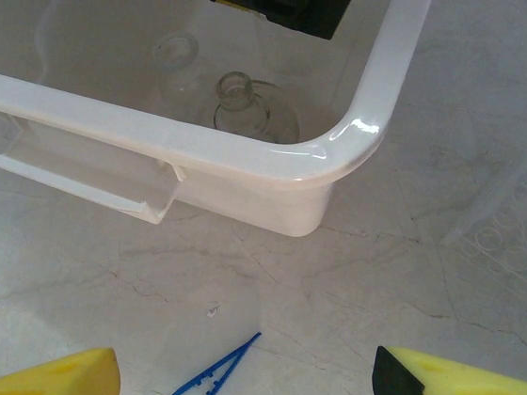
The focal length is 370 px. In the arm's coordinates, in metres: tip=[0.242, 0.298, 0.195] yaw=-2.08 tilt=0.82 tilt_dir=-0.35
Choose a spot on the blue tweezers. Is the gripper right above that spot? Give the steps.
Blue tweezers: at (237, 355)
Where the gripper would land: (289, 362)
Offset right in the picture ≈ -0.037 m
Offset up in the picture ≈ 0.005 m
Picture right, in the arm's axes = (cos(yaw), sin(yaw)) = (cos(-2.08), sin(-2.08)) = (-0.487, -0.873)
Picture up, in the arm's axes = (-sin(yaw), cos(yaw)) = (0.873, -0.487)
Move = offset right × picture right + offset up × picture up = -0.037 × (-0.487, -0.873) + 0.005 × (0.873, -0.487) = (0.022, 0.030) m
New position = tip + move = (0.242, 0.298) + (0.022, 0.030) = (0.264, 0.328) m
Length of the move = √(0.022² + 0.030²) = 0.037 m
Lined up (within 0.02 m)? 0.037 ≥ 0.02, so no
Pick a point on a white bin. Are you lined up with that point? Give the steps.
White bin: at (61, 70)
Where the gripper would land: (289, 362)
Offset right in the picture ≈ -0.143 m
Offset up in the picture ≈ 0.193 m
Picture right, in the arm's axes = (cos(yaw), sin(yaw)) = (cos(-2.08), sin(-2.08)) = (-0.487, -0.873)
Picture up, in the arm's axes = (-sin(yaw), cos(yaw)) = (0.873, -0.487)
Move = offset right × picture right + offset up × picture up = -0.143 × (-0.487, -0.873) + 0.193 × (0.873, -0.487) = (0.238, 0.031) m
New position = tip + move = (0.242, 0.298) + (0.238, 0.031) = (0.480, 0.329) m
Length of the move = √(0.238² + 0.031²) = 0.240 m
Lined up (within 0.02 m)? 0.240 ≥ 0.02, so no
